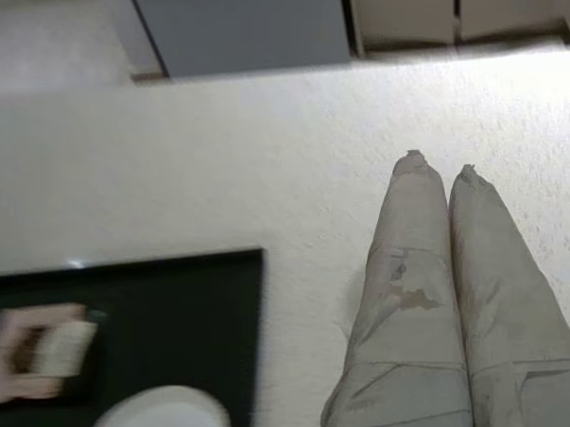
(1) Need the farther of point <277, 411> and point <180, 298> from the camera. Answer in a sentence.
Solution: I'd go with point <180, 298>.
(2) Report the depth value at point <12, 270>. Tell me briefly.
Solution: Depth: 622 mm.
(3) Find the distance between point <215, 219> and the camera. Tell me briefly.
Solution: 611 mm from the camera.
